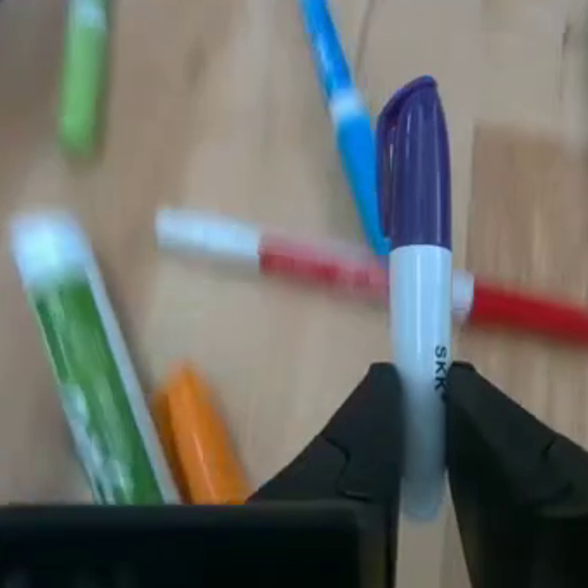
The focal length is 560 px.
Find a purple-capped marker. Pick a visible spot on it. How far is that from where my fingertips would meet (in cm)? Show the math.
Where the fingertips would meet: pixel (425, 393), depth: about 11.0 cm
Purple-capped marker: pixel (413, 148), depth: about 11.1 cm
Ahead = object depth - fingertip depth = 11.1 - 11.0 = 0.1 cm
Right of the fingertips: about -0.2 cm
Down from the fingertips: about -4.8 cm
Total distance = sqrt(ahead^2 + right^2 + down^2) = sqrt(0.1^2 + (-0.2)^2 + (-4.8)^2) = 4.8 cm
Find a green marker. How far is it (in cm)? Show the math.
Location: (104, 408)
Opposite edges: (54, 375), (126, 350)
Span in pixels = sqrt((126 - 54)^2 + (375 - 350)^2) = 76 px
Actual span: about 1.7 cm
Distance = focal length * actual span / span in pixels = 560 * 1.7 / 76 = 12.5 cm
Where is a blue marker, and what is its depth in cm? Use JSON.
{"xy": [352, 122], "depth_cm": 17.6}
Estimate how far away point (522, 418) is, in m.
0.081
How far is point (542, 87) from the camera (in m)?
0.202
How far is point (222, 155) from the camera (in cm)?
17.6
